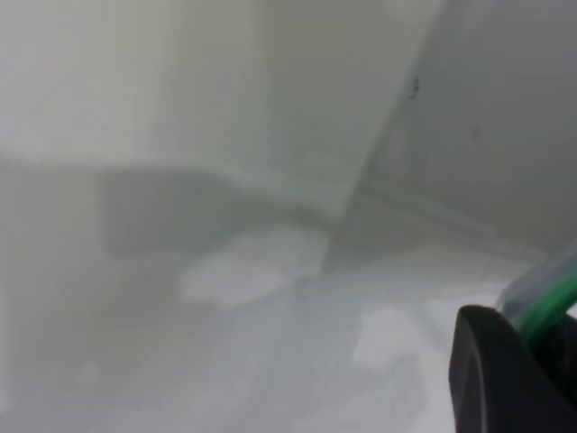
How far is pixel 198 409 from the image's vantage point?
0.17m

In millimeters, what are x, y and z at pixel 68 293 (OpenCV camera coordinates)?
(-63, 20, 156)

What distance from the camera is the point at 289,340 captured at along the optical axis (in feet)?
0.59

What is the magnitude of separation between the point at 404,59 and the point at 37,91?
11.7cm

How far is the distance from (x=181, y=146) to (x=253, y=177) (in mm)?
24

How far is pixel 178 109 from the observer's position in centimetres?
16.5

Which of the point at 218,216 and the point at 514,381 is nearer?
the point at 514,381

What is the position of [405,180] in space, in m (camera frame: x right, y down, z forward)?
(0.039, -0.015, 0.194)

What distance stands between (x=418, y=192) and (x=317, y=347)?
0.07 meters

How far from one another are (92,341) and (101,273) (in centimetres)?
1.9

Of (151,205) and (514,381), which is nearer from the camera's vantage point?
(514,381)

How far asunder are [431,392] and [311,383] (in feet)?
0.16

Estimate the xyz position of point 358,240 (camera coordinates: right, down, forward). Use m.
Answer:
(0.022, 0.006, 0.189)

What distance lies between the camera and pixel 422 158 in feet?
0.64

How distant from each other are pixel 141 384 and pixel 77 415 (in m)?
0.02

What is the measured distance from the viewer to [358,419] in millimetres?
190

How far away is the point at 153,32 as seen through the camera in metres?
0.16

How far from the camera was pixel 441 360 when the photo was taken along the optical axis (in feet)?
0.66

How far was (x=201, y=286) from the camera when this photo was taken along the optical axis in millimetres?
169

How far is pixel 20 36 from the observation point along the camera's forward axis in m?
0.15
